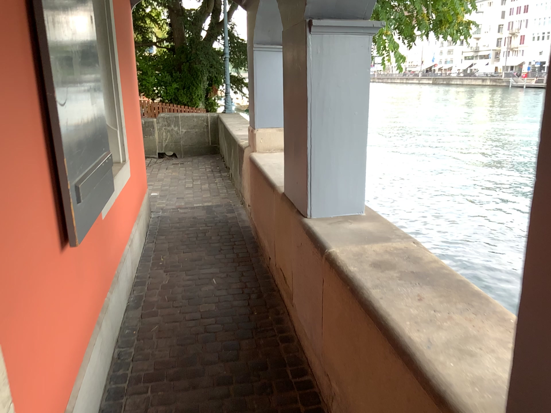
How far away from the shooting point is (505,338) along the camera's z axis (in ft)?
4.16

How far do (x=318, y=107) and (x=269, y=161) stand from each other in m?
1.41

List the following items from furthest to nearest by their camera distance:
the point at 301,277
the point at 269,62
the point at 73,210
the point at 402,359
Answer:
the point at 269,62 > the point at 301,277 > the point at 73,210 > the point at 402,359

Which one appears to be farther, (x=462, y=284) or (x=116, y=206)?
(x=116, y=206)

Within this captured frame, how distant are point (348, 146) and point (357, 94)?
248 mm

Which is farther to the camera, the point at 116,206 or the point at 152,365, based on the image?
the point at 116,206

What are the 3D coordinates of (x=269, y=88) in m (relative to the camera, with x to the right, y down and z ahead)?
(-0.02, -1.06, 4.13)

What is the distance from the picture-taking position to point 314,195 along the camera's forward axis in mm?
2264

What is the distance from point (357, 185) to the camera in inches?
92.2

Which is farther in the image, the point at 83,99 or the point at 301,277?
the point at 301,277

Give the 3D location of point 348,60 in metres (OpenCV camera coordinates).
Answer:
(0.36, -0.68, 2.13)

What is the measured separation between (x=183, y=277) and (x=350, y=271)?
6.36 feet

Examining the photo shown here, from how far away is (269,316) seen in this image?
2814mm

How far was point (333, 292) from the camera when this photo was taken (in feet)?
5.95

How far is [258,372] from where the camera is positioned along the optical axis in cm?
230

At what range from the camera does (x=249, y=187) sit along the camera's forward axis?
13.9ft

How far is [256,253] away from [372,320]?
7.93 ft

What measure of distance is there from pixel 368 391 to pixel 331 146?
1158mm

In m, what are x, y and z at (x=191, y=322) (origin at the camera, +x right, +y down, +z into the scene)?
(-0.48, 0.70, 2.76)

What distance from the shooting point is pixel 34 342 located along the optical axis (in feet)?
4.48

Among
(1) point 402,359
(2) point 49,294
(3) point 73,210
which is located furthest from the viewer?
(3) point 73,210

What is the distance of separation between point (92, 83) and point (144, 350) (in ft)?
4.62

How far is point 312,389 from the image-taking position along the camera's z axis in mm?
2180
